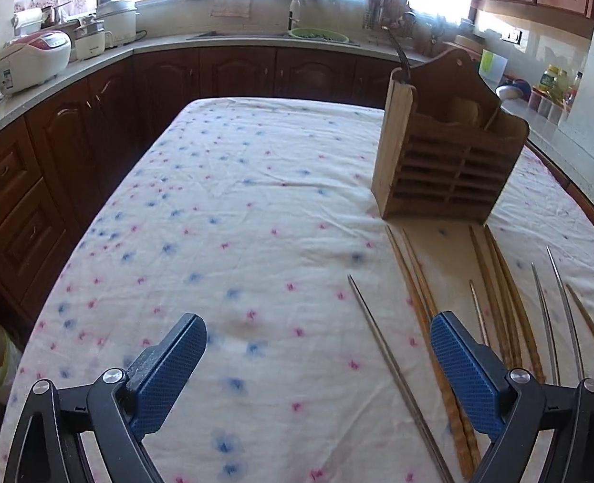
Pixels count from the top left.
Prompt: what is distance of pixel (329, 473) to the camera
(1) 31 cm (2) 48 cm (3) 13 cm (4) 20 cm
Response: (3) 13 cm

Prompt: Please report the distance between the lens and pixel (160, 390).
(1) 11 cm (2) 7 cm
Response: (2) 7 cm

Prompt: How far does pixel (459, 5) lie from the point of view of this shot?
(1) 59 cm (2) 126 cm (3) 40 cm (4) 86 cm
Response: (2) 126 cm

Prompt: Compute the norm of the vector from pixel (343, 149) to pixel (329, 473).
(1) 23 cm (2) 38 cm
Response: (2) 38 cm

Prompt: what depth is pixel (343, 149) at
(1) 177 cm (2) 40 cm (3) 84 cm
Response: (2) 40 cm

